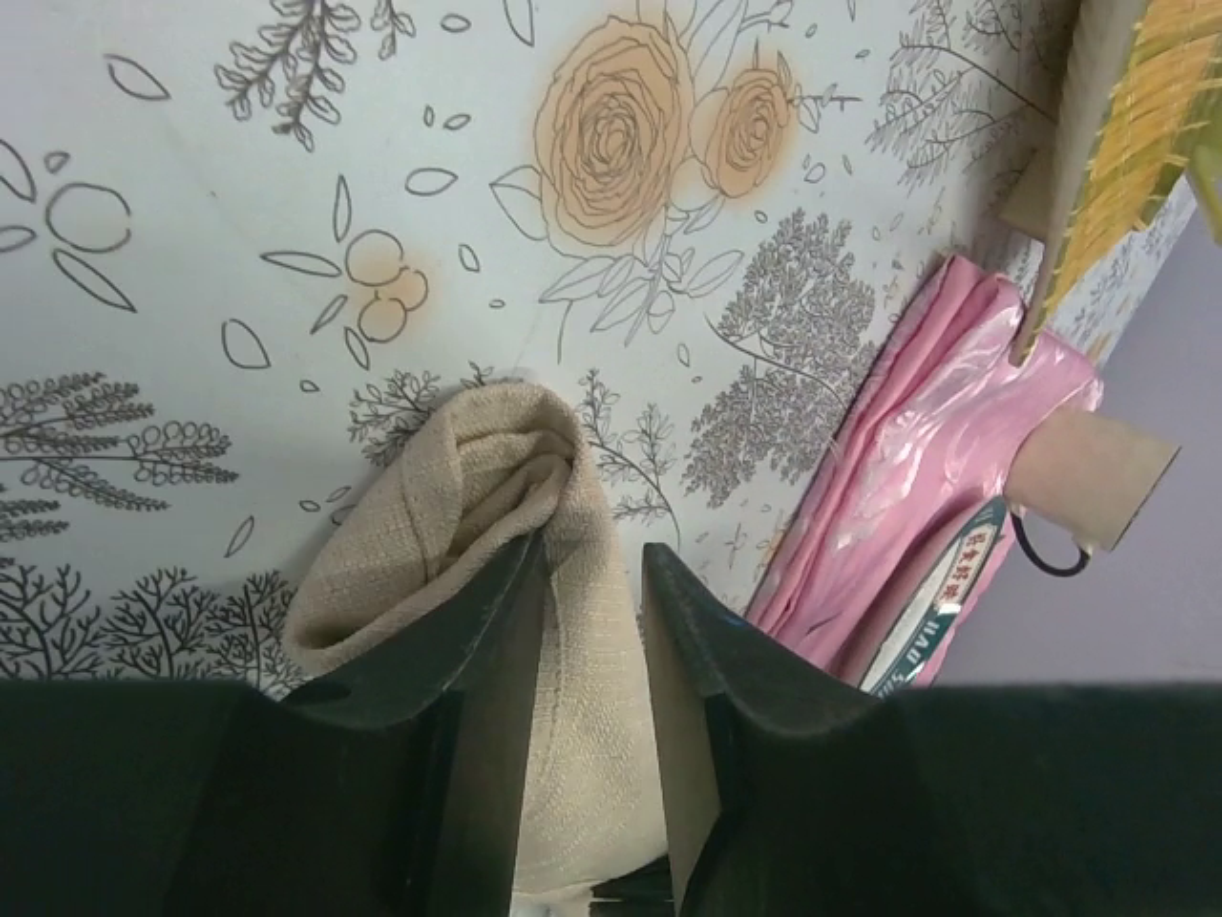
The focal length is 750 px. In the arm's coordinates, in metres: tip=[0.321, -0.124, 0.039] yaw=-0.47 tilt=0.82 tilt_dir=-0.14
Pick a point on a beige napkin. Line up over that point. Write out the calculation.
Beige napkin: pixel (499, 469)
Where the gripper would land: (583, 551)
Error right in the image ≈ -0.007 m
Error up in the image ≈ 0.017 m
Image right, in the arm's axes = (cos(yaw), sin(yaw)) = (cos(-0.47), sin(-0.47)) = (0.892, -0.453)
Image up, in the arm's axes = (-sin(yaw), cos(yaw)) = (0.453, 0.892)
Move = error right × image right + error up × image up = -0.007 × (0.892, -0.453) + 0.017 × (0.453, 0.892) = (0.001, 0.018) m
Target = tip + move = (0.321, -0.124) + (0.001, 0.018) = (0.322, -0.106) m
Length of the move = √(0.001² + 0.018²) = 0.018 m
Lined up to begin with (within 0.02 m)? 0.018 < 0.02, so yes
